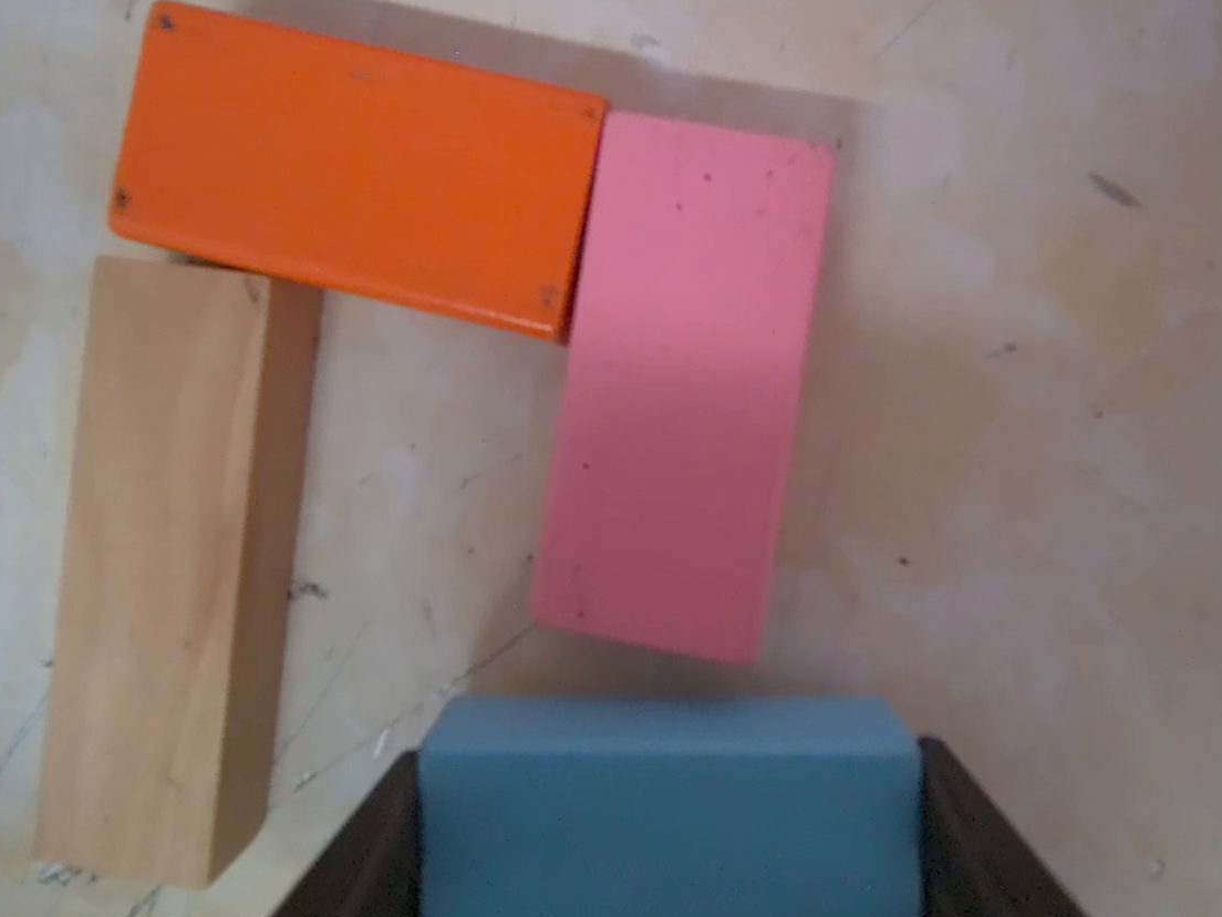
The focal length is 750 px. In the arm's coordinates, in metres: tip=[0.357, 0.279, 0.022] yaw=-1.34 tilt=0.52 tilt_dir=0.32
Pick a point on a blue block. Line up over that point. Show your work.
Blue block: pixel (671, 848)
Going straight down, the gripper lands at: (656, 803)
Offset right in the picture: about 0.003 m
Offset up in the picture: about 0.002 m
Picture right, in the arm's axes = (cos(yaw), sin(yaw)) = (cos(-1.34), sin(-1.34)) = (0.229, -0.973)
Picture up, in the arm's axes = (-sin(yaw), cos(yaw)) = (0.973, 0.229)
Move = offset right * picture right + offset up * picture up = 0.003 * (0.229, -0.973) + 0.002 * (0.973, 0.229) = (0.003, -0.002) m
New position = tip + move = (0.357, 0.279) + (0.003, -0.002) = (0.360, 0.277) m
Length of the move = sqrt(0.003^2 + (-0.002)^2) = 0.004 m
Already lined up (within 0.02 m)? 0.004 < 0.02, so yes
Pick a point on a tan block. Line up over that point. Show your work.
Tan block: pixel (169, 565)
Going straight down, the gripper lands at: (656, 803)
Offset right in the picture: about -0.064 m
Offset up in the picture: about 0.027 m
Picture right, in the arm's axes = (cos(yaw), sin(yaw)) = (cos(-1.34), sin(-1.34)) = (0.229, -0.973)
Picture up, in the arm's axes = (-sin(yaw), cos(yaw)) = (0.973, 0.229)
Move = offset right * picture right + offset up * picture up = -0.064 * (0.229, -0.973) + 0.027 * (0.973, 0.229) = (0.012, 0.068) m
New position = tip + move = (0.357, 0.279) + (0.012, 0.068) = (0.369, 0.347) m
Length of the move = sqrt(0.012^2 + 0.068^2) = 0.069 m
Already lined up (within 0.02 m)? 0.069 >= 0.02, so no
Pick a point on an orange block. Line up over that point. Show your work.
Orange block: pixel (354, 167)
Going straight down, the gripper lands at: (656, 803)
Offset right in the picture: about -0.039 m
Offset up in the picture: about 0.075 m
Picture right, in the arm's axes = (cos(yaw), sin(yaw)) = (cos(-1.34), sin(-1.34)) = (0.229, -0.973)
Picture up, in the arm's axes = (-sin(yaw), cos(yaw)) = (0.973, 0.229)
Move = offset right * picture right + offset up * picture up = -0.039 * (0.229, -0.973) + 0.075 * (0.973, 0.229) = (0.064, 0.055) m
New position = tip + move = (0.357, 0.279) + (0.064, 0.055) = (0.421, 0.334) m
Length of the move = sqrt(0.064^2 + 0.055^2) = 0.084 m
Already lined up (within 0.02 m)? 0.084 >= 0.02, so no
